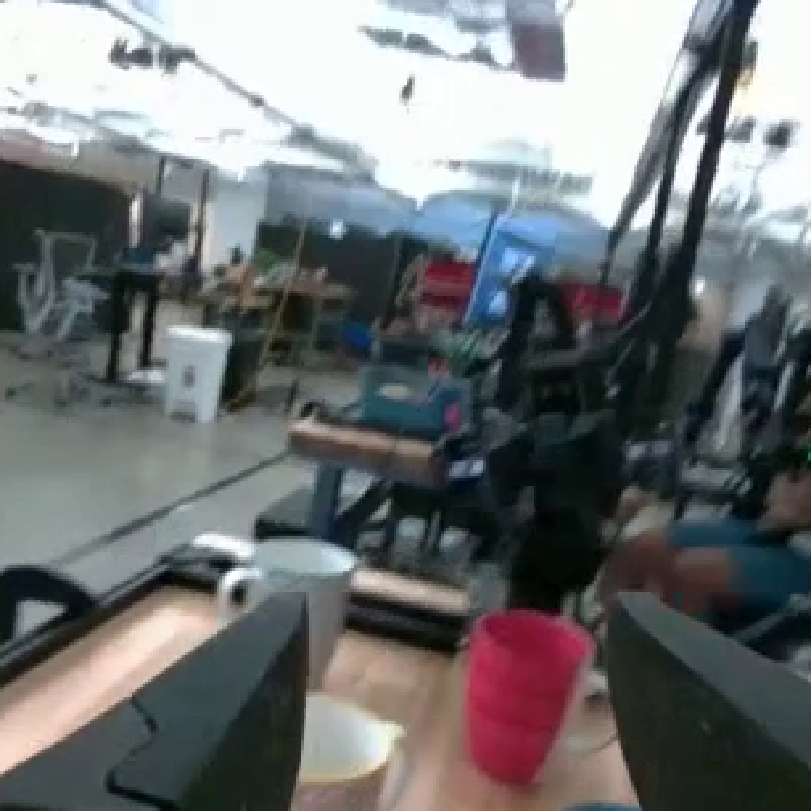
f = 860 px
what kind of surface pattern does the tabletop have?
light wood grain
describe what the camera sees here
A blurry, tilted view between two dark gripper fingers of a wooden tabletop with pale mugs and a pinkish-red cup, with a cluttered workshop behind it.
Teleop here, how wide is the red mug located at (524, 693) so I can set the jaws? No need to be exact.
7 cm
